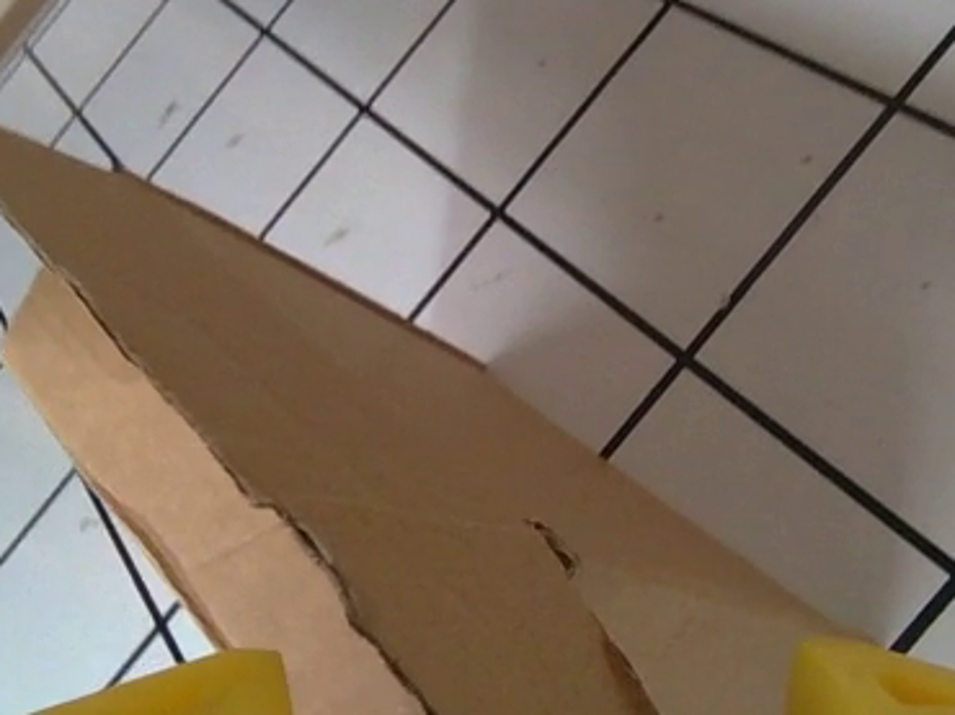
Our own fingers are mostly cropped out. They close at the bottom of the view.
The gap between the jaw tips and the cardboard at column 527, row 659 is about 18 mm.
